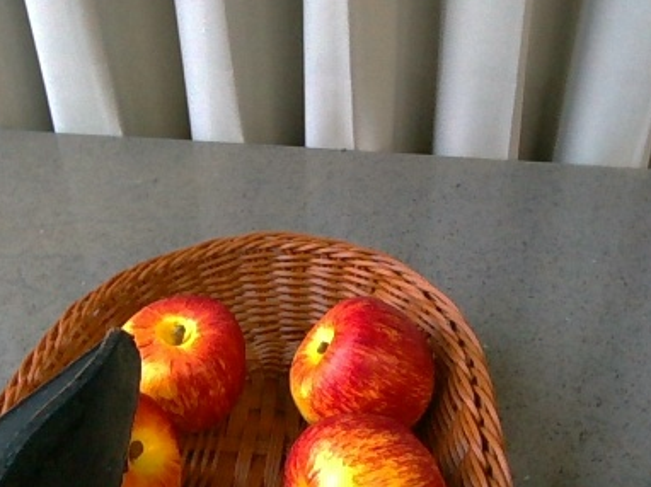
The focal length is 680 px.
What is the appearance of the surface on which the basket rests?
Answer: The basket rests on a grey, speckled surface.
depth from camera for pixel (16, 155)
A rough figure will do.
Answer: Pixel (16, 155) sits about 28 inches away.
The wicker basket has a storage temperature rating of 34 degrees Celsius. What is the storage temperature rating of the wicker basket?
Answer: 34 degrees Celsius
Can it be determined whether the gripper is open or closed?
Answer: No, too little of it is visible.
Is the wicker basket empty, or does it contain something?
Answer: The wicker basket contains several red and yellow apples.
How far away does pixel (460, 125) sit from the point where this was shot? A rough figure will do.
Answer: Depth: 26 inches.
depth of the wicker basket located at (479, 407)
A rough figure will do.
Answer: Roughly 13 inches.
